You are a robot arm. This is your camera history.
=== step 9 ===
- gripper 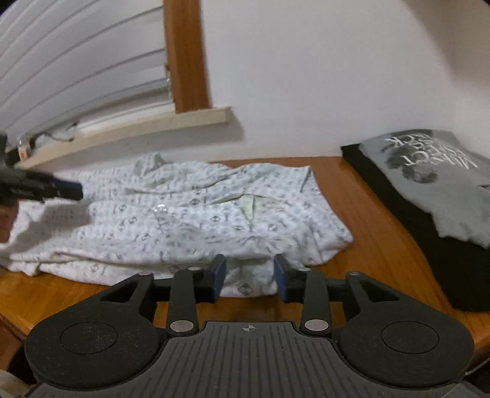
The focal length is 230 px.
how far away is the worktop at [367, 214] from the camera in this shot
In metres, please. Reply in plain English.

Roughly 0.252 metres.

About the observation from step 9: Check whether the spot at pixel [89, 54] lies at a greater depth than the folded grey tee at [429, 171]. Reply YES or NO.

YES

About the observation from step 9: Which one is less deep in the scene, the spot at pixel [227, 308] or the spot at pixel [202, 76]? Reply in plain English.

The nearer one is the spot at pixel [227, 308].

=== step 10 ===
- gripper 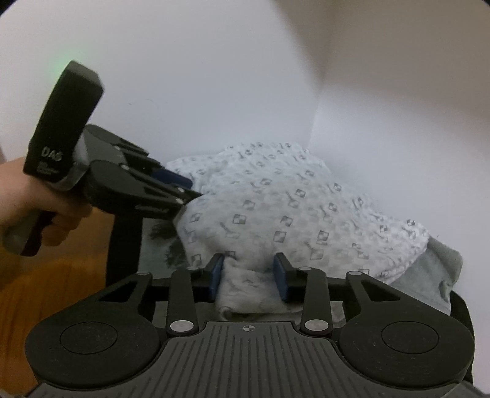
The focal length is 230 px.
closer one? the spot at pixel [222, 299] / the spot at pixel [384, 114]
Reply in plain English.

The spot at pixel [222, 299] is closer.

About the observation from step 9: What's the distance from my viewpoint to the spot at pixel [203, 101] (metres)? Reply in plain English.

Estimated at 0.404 metres.

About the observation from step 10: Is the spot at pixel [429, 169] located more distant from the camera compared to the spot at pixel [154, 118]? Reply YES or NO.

NO

